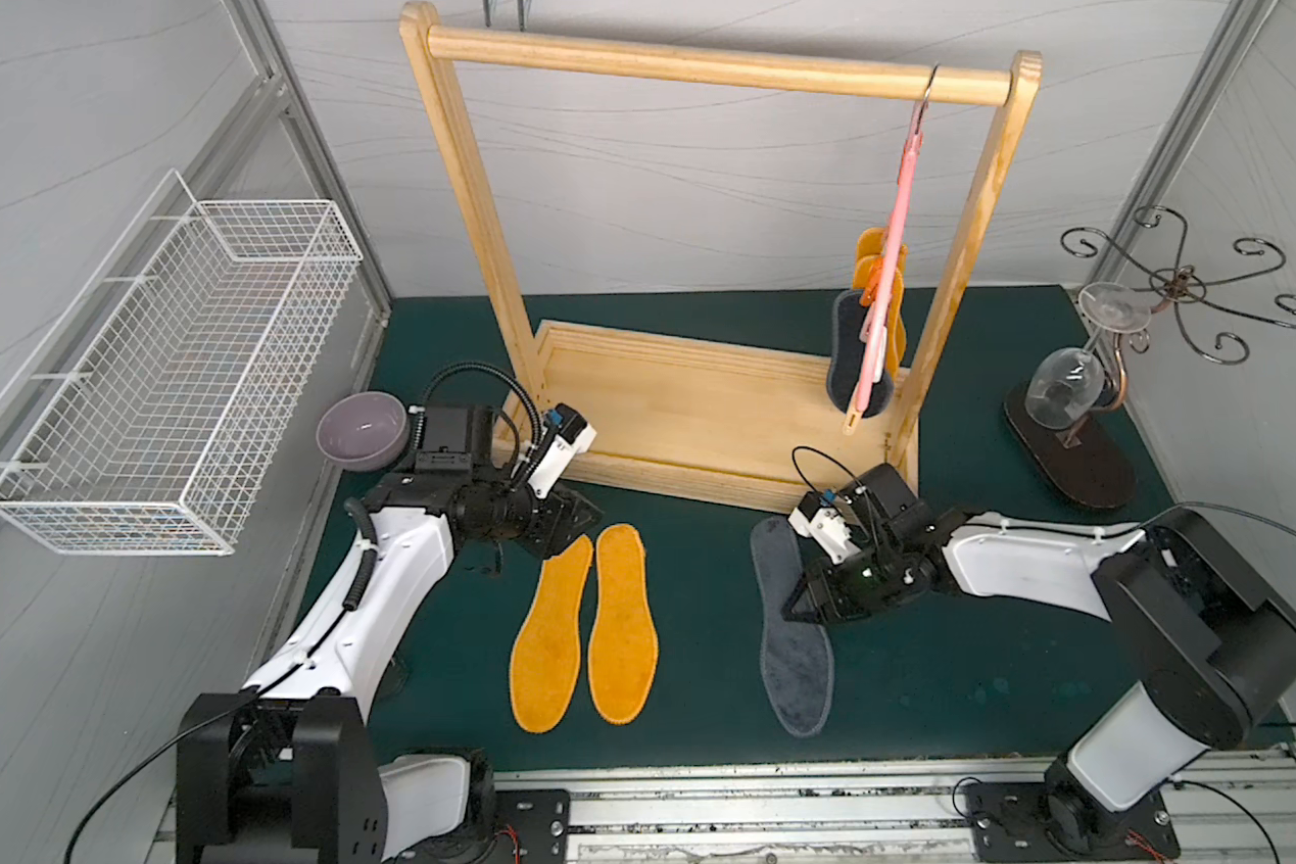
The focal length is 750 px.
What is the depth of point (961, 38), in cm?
94.5
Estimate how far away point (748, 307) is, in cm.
122.2
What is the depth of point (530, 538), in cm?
75.4
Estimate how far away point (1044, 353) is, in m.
0.849
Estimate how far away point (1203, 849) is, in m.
0.753
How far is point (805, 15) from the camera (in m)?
0.908
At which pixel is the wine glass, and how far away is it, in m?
(1064, 390), 0.870 m
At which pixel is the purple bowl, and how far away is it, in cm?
(360, 432), 102.5 cm
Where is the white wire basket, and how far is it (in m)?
(209, 372), 0.726 m
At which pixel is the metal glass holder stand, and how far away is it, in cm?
(1091, 462), 102.6 cm
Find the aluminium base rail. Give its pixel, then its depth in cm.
(832, 828), 76.6 cm
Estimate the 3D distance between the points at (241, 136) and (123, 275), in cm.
23.8
